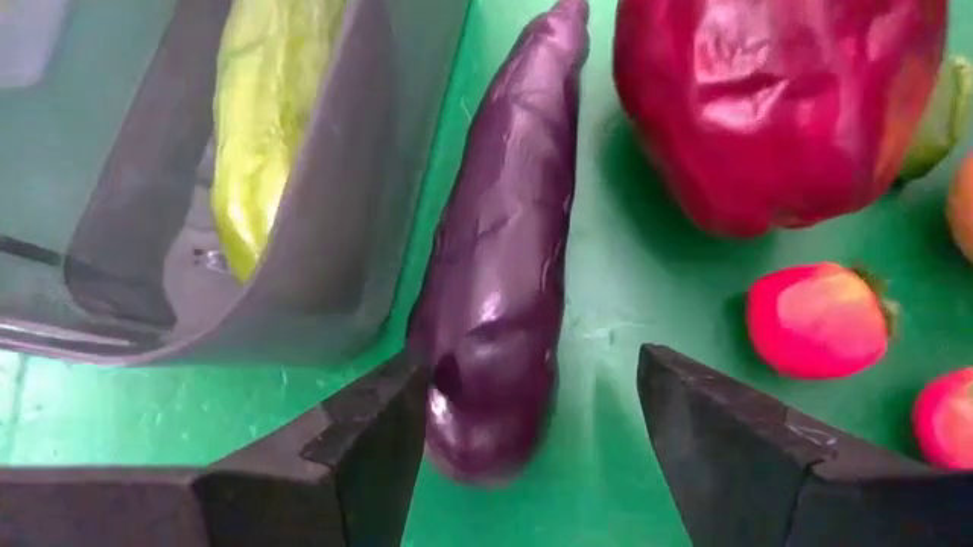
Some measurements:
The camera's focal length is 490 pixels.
Vector, fingertips to the purple eggplant, camera axes x right, y down, z forward, millimetres.

(-7, -20, 7)

